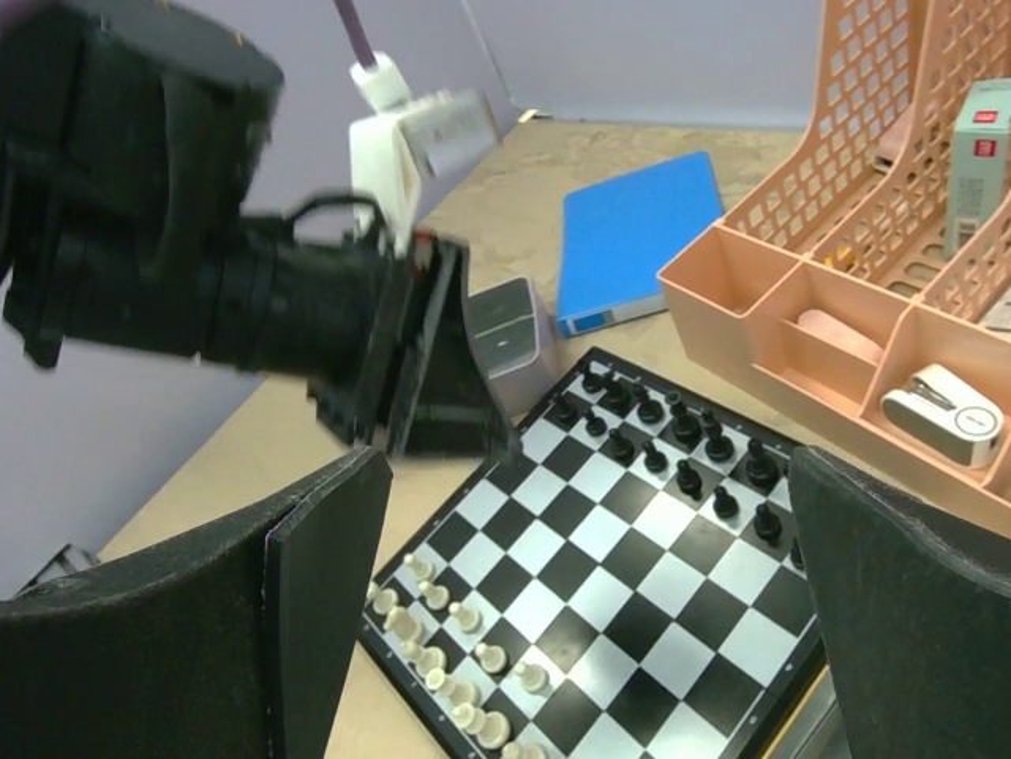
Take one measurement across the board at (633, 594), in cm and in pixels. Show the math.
Actual size ≈ 24.4 cm
Opposite edges: (511, 723), (783, 436)
Size in the image = sqrt((783 - 511)^2 + (723 - 436)^2) = 395 px
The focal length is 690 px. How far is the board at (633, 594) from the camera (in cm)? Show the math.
Distance = focal length * actual size / size in the image = 690 * 24.4 / 395 = 42.6 cm
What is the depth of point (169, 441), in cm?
71.0
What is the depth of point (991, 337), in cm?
36.7
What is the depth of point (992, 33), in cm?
47.8
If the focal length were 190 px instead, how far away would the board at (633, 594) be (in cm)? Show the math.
Distance = focal length * actual size / size in the image = 190 * 24.4 / 395 = 11.7 cm
